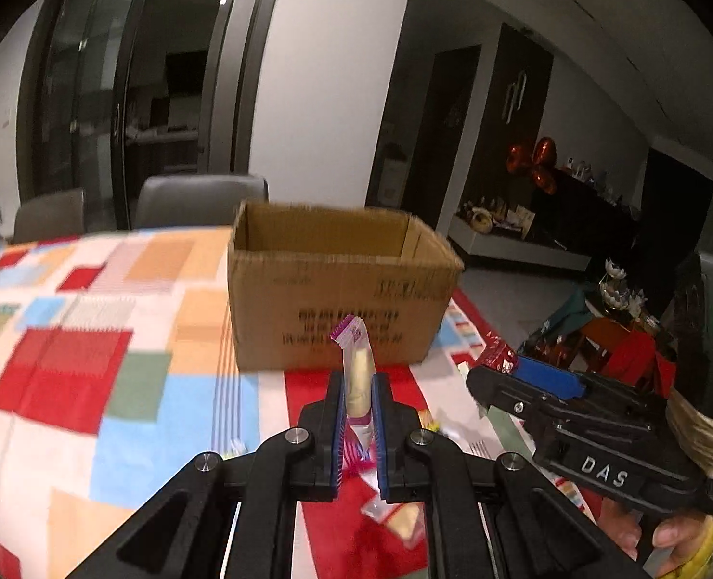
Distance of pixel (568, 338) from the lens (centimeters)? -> 51.0 centimeters.
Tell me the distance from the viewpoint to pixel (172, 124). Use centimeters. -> 269.4 centimeters.
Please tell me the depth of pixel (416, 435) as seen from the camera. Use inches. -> 3.0 inches.
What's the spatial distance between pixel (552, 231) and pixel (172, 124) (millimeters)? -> 4548 millimeters.
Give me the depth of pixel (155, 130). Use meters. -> 2.496 meters.
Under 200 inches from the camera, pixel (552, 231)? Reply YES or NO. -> YES.
